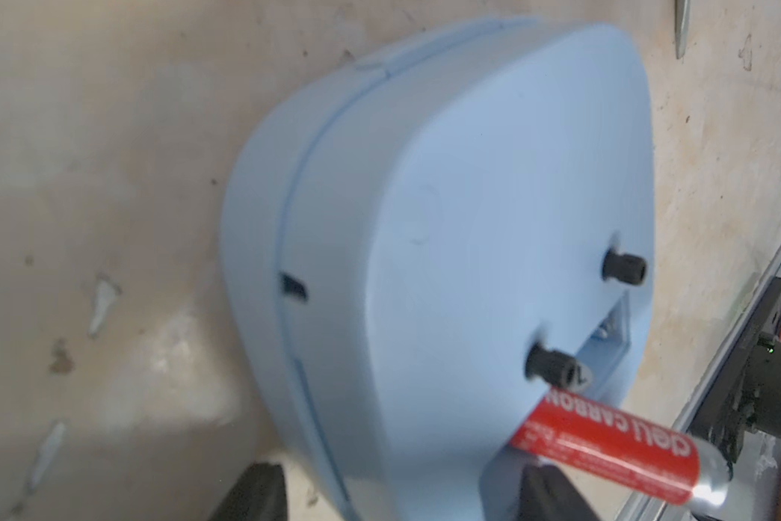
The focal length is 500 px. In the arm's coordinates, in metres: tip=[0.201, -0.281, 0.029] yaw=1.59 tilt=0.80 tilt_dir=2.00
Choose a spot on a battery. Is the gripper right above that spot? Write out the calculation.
Battery: at (575, 430)
Spot straight below the gripper: (384, 475)
Error right in the picture: about 0.020 m
Error up in the picture: about 0.013 m
Picture right, in the arm's axes = (cos(yaw), sin(yaw)) = (cos(1.59), sin(1.59)) = (-0.019, 1.000)
Picture up, in the arm's axes = (-sin(yaw), cos(yaw)) = (-1.000, -0.019)
Move = error right * picture right + error up * picture up = 0.020 * (-0.019, 1.000) + 0.013 * (-1.000, -0.019) = (-0.013, 0.020) m
Goal = tip + move = (0.201, -0.281) + (-0.013, 0.020) = (0.188, -0.261) m
Length of the move = sqrt((-0.013)^2 + 0.020^2) = 0.024 m
Lined up (within 0.02 m)? 0.024 >= 0.02, so no
